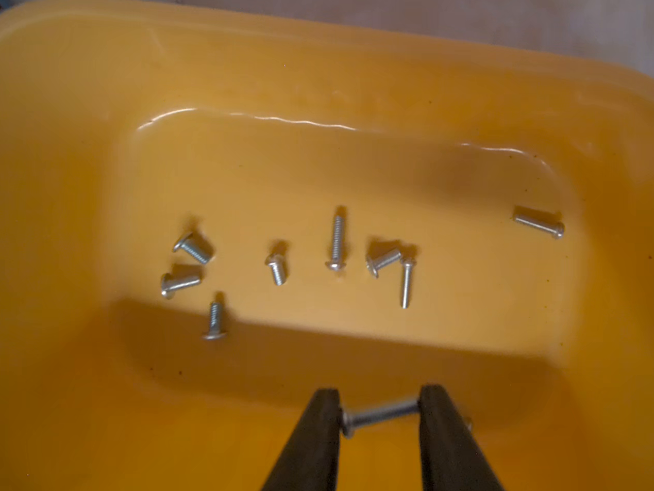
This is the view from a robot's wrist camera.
<question>Tell me the distance between the camera and the point at 279,74. Report lengths in mm.</question>
<answer>125</answer>
<question>Camera-to-yellow storage box at pixel 38,35 range, in mm?</question>
<answer>113</answer>
<question>What's the spatial distance between the yellow storage box at pixel 38,35 and the point at 329,282, in mm?</question>
<answer>129</answer>
<question>In this picture, how far from the camera is the point at 62,50, in mm?</question>
<answer>120</answer>
<question>The point at 652,54 is how far from the camera, in mm?</question>
<answer>136</answer>
<question>How far back from the lens is the point at 258,146, in mm?</question>
<answer>165</answer>
<question>what depth is the point at 18,138 at
Report lengths in mm.</question>
<answer>135</answer>
<question>What distance separates the point at 329,282 from the camera, in mm?</question>
<answer>169</answer>
